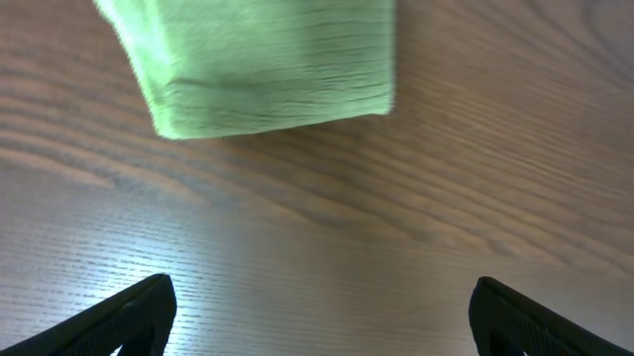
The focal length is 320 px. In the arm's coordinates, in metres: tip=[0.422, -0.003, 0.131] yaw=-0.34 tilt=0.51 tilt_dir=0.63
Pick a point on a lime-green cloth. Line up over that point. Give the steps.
Lime-green cloth: pixel (252, 65)
Spot straight below the gripper: (257, 215)
Offset right in the image ≈ -0.008 m
Offset up in the image ≈ 0.096 m
Image right, in the arm's axes = (cos(yaw), sin(yaw)) = (cos(-0.34), sin(-0.34)) = (0.943, -0.333)
Image up, in the arm's axes = (-sin(yaw), cos(yaw)) = (0.333, 0.943)
Move = offset right · image right + offset up · image up = -0.008 · (0.943, -0.333) + 0.096 · (0.333, 0.943) = (0.024, 0.093) m
Goal = tip + move = (0.422, -0.003) + (0.024, 0.093) = (0.446, 0.090) m
Length of the move = √(0.024² + 0.093²) = 0.096 m
Lined up already (within 0.02 m)? 0.096 ≥ 0.02, so no
